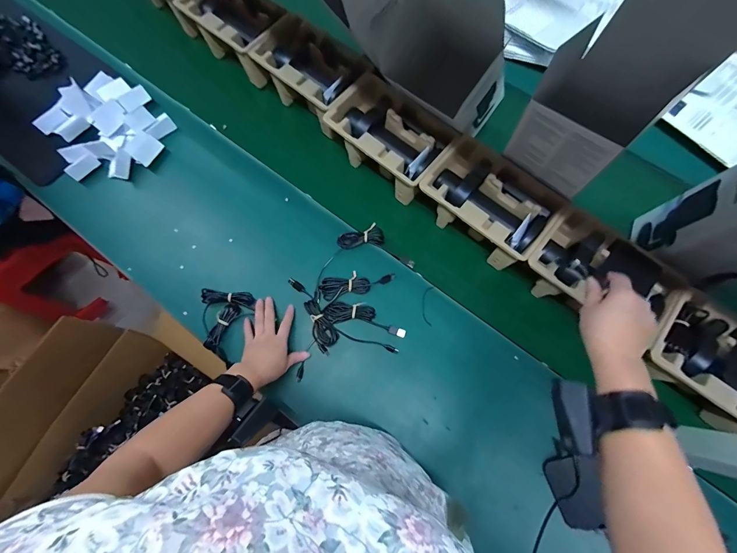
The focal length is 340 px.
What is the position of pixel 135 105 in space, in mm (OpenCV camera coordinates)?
(-507, -373, 733)

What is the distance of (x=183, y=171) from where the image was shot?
0.727 meters

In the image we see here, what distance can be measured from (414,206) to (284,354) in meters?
0.392

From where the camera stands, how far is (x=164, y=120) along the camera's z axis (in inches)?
28.83

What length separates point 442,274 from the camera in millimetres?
742

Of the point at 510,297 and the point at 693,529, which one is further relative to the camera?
the point at 510,297

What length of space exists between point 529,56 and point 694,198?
0.463 m

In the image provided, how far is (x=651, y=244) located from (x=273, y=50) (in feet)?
2.718

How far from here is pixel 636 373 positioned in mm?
338

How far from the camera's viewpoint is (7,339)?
3.834 feet

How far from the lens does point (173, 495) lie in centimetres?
21.9

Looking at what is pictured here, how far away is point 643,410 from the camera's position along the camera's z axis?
0.315m

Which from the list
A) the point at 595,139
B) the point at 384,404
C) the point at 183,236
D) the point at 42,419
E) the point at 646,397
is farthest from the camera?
the point at 42,419

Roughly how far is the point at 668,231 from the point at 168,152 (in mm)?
997

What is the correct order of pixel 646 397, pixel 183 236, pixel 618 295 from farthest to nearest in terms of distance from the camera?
pixel 183 236 > pixel 618 295 > pixel 646 397

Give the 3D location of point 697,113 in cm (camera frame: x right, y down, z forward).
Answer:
(71.8, -35.5, 73.5)

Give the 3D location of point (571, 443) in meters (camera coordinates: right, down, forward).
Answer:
(0.202, 0.166, 0.335)

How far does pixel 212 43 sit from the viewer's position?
2.614 ft

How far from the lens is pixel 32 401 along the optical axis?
788mm

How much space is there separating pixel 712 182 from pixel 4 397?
1.416 metres

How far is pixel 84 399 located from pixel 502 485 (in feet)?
3.327

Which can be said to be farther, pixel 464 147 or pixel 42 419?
pixel 42 419

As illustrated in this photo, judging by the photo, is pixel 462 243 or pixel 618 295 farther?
pixel 462 243
